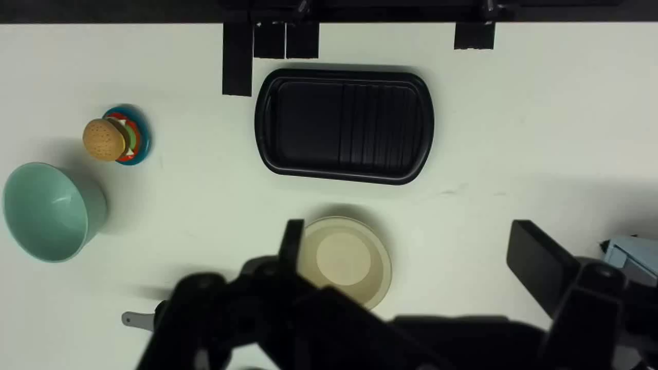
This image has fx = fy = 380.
Question: How far from the toy hamburger near (104,140) is the light-green bowl near (49,213) in cm? A rough figure will do. Reply in plain English.
Answer: In the real scene, the light-green bowl near (49,213) and the toy hamburger near (104,140) are separated by 20 cm, point to point.

Question: please estimate depth for the point at (602,26)
Answer in cm. A rough figure will do. Reply in plain English.
Answer: From where the picture was taken, the point at (602,26) is about 47 cm away.

Question: If you measured straight from the small blue plate near (146,136) to the point at (602,26) with a ruler, what would you get in cm? A rough figure will do. Reply in plain English.
Answer: The distance of the small blue plate near (146,136) from the point at (602,26) is about 68 cm.

Question: Taking 4.2 cm as the threshold, is the point at (198,295) beyond it from the camera?
Answer: Yes

Question: Would the toy hamburger near (104,140) be farther from the viewpoint than the point at (600,77)?
Answer: Yes

Question: Is the light-green bowl near (49,213) further back in the scene than the point at (533,93)?
Answer: Yes

Question: Next, the distance between the point at (600,77) and the point at (533,93). Answer in cm. A rough figure will do. Reply in plain English.
Answer: Going straight from the point at (600,77) to the point at (533,93) covers 8 cm.

Question: Please report the distance between the lens and the small blue plate near (146,136). Answer in cm. A rough figure will do. Reply in plain English.
Answer: Seen from the camera, the small blue plate near (146,136) lies at a depth of 63 cm.

